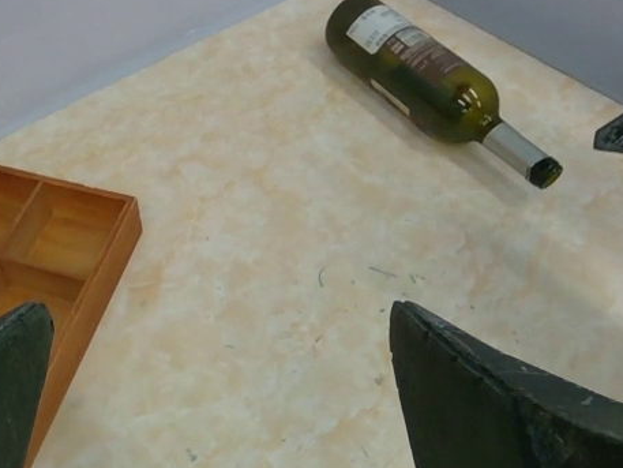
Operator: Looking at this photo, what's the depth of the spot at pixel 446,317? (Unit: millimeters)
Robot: Somewhere near 514 mm.
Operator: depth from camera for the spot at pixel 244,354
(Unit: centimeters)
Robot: About 46.9 cm.
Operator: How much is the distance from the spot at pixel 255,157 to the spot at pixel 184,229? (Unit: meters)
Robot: I'd say 0.116 m.
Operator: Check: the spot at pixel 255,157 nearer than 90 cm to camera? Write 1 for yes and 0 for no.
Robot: 1
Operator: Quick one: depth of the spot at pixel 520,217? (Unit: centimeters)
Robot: That's 59.1 cm.
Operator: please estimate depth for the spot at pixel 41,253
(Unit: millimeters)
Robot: Maybe 494 mm.
